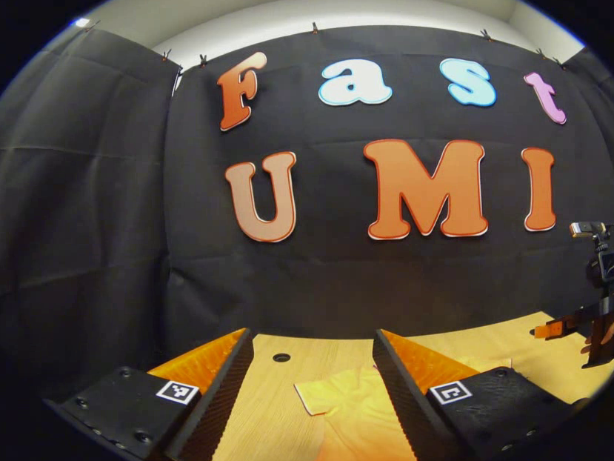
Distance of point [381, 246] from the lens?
Its depth is about 68.4 cm.

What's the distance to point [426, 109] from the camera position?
Looks like 60.1 cm.

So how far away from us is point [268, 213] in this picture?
The depth is 76.2 cm.

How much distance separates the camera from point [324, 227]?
Somewhere near 71.5 cm.

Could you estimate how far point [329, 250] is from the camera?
I'd estimate 72.2 cm.

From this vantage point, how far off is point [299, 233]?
Looks like 73.4 cm.

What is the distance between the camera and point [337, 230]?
It's roughly 70.8 cm from the lens.

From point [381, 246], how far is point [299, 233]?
It's about 25.6 cm.

